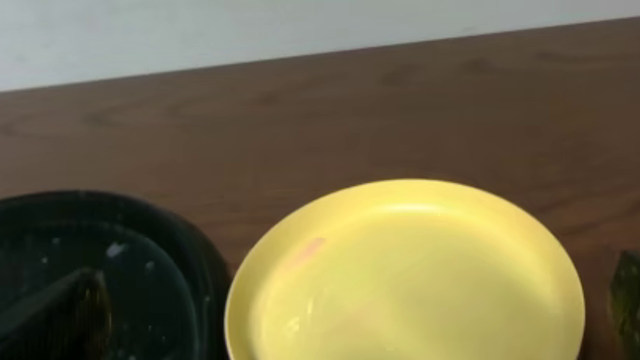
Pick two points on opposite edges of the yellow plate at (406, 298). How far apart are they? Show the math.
Actual size ≈ 18.5 cm
Edge pixels: (230, 290), (581, 290)
Apparent size = 581 - 230 = 351 px
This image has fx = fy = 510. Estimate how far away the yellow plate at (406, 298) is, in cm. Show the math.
Distance = focal length × actual size / apparent size = 510 × 18.5 / 351 = 26.9 cm
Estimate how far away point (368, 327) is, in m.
0.28
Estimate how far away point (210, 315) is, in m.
0.29
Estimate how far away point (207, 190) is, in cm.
41.6
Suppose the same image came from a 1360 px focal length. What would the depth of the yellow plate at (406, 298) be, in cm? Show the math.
Distance = focal length × actual size / apparent size = 1360 × 18.5 / 351 = 71.7 cm
